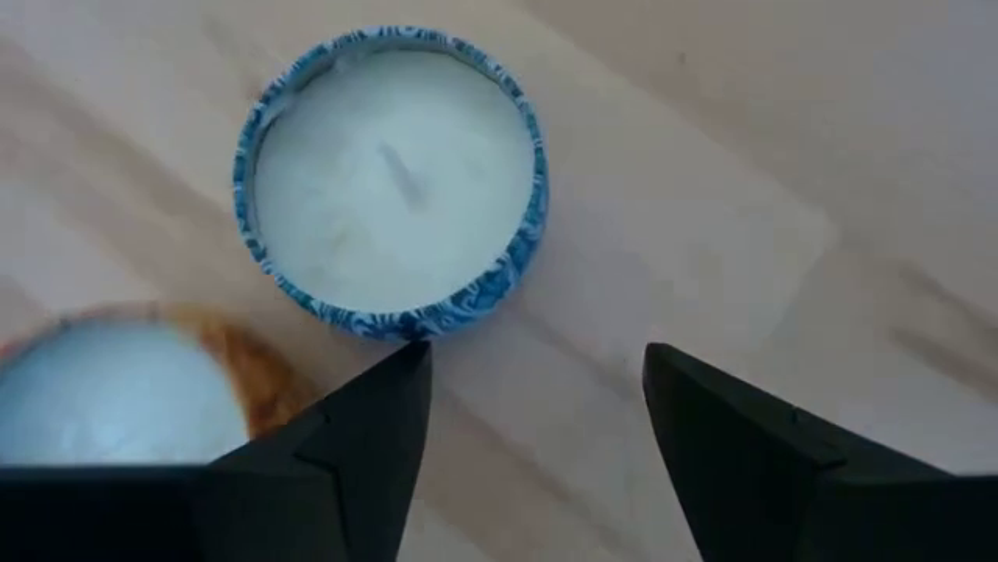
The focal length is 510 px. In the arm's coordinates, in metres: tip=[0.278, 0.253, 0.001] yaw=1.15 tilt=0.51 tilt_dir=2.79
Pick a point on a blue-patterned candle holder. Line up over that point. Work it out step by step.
Blue-patterned candle holder: pixel (389, 178)
Going straight down, the gripper lands at: (542, 365)
Offset right in the picture ~ -0.032 m
Offset up in the picture ~ 0.037 m
Picture right, in the arm's axes = (cos(yaw), sin(yaw)) = (cos(1.15), sin(1.15)) = (0.408, 0.913)
Picture up, in the arm's axes = (-sin(yaw), cos(yaw)) = (-0.913, 0.408)
Move = offset right * picture right + offset up * picture up = -0.032 * (0.408, 0.913) + 0.037 * (-0.913, 0.408) = (-0.047, -0.014) m
Goal = tip + move = (0.278, 0.253) + (-0.047, -0.014) = (0.231, 0.239) m
Length of the move = sqrt((-0.047)**2 + (-0.014)**2) = 0.049 m
Lined up before the move (within 0.02 m)? 0.049 >= 0.02, so no
